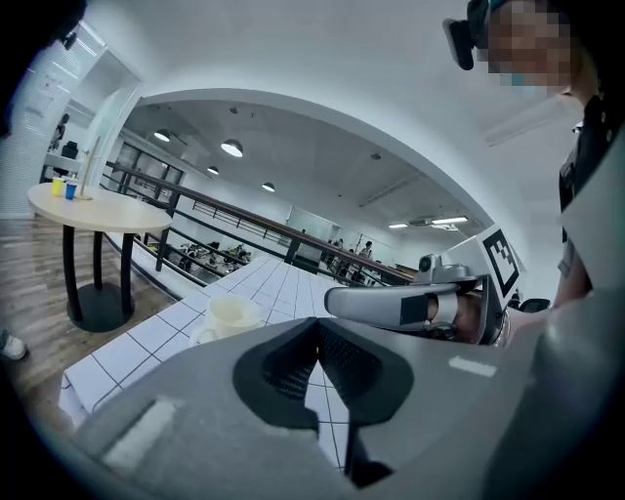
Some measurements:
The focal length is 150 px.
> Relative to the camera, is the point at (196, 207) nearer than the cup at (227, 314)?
No
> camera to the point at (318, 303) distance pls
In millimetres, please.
561 mm
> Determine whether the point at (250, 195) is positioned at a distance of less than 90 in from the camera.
No
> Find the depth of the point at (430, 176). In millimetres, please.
1316 mm
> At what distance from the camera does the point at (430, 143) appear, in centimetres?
114.4 cm
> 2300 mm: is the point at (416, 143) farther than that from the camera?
No
